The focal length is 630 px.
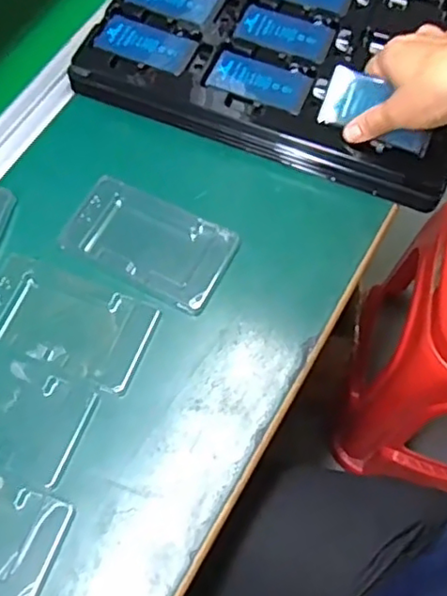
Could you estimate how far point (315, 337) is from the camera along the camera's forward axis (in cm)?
47.3

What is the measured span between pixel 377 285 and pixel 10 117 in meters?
0.791

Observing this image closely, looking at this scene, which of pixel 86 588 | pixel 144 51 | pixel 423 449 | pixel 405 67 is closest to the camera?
pixel 86 588

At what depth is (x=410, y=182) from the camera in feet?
1.663

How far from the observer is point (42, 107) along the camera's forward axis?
546mm

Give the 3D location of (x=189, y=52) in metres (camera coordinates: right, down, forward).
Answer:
(-0.030, -0.215, 0.551)

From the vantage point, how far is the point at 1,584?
1.298ft

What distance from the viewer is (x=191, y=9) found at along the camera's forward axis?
1.889 ft

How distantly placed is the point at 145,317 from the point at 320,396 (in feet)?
2.413

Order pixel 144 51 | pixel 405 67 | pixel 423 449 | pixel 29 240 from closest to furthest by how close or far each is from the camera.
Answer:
pixel 405 67 → pixel 29 240 → pixel 144 51 → pixel 423 449

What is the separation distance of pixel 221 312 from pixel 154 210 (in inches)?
4.12

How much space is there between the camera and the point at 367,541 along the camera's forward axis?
496 millimetres

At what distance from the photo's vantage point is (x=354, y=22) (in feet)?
1.852

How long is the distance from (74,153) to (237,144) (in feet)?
0.453

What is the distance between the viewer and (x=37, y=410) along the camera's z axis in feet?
1.446

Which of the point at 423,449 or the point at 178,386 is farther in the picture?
the point at 423,449

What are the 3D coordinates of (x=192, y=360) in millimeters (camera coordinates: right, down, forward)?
(-23, 46, 462)

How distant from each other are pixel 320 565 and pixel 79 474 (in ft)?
0.706

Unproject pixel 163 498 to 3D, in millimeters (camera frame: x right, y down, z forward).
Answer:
(-40, 134, 415)

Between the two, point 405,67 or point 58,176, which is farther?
point 58,176

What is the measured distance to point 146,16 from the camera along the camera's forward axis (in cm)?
56.8

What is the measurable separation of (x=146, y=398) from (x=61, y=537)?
4.23 inches

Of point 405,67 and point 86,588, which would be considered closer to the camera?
point 86,588
